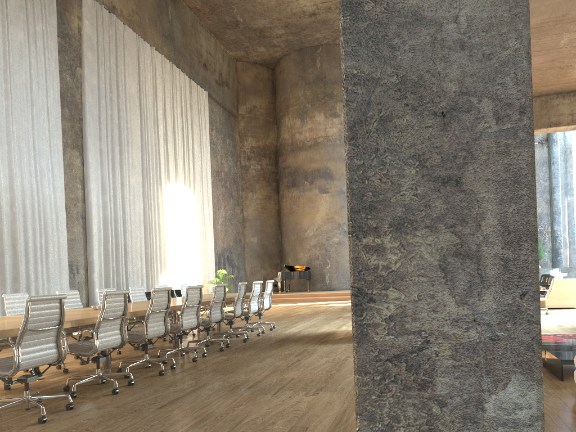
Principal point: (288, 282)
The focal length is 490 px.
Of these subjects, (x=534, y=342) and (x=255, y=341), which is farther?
(x=255, y=341)

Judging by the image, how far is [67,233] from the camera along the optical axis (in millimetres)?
12061

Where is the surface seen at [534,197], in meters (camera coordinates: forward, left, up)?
(1.16, -0.58, 0.20)

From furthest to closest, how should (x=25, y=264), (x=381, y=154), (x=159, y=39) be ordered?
(x=159, y=39) > (x=25, y=264) > (x=381, y=154)

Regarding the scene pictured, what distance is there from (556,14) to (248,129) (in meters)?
19.7

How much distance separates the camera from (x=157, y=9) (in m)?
16.7

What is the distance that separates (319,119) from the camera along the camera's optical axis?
22.6 metres

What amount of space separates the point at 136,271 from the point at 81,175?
3.20 meters

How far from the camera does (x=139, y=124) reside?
1505cm

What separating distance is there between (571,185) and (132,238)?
854 inches

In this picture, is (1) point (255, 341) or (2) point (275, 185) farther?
(2) point (275, 185)

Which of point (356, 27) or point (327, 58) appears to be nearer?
point (356, 27)

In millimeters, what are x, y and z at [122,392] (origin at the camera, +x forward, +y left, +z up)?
(4930, 1646, -1098)

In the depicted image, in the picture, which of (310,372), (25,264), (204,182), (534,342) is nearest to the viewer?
(534,342)

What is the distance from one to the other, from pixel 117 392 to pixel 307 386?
188 cm

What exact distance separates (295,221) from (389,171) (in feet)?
73.3

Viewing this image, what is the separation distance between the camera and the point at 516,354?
3.86ft

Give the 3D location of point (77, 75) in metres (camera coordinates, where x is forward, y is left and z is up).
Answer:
(12.62, 5.38, 5.31)

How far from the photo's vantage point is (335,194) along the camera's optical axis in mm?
22600

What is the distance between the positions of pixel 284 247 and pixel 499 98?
23296 mm

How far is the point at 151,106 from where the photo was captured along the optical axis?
15736 millimetres

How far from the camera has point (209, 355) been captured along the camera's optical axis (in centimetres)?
709

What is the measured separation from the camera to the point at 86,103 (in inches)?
500
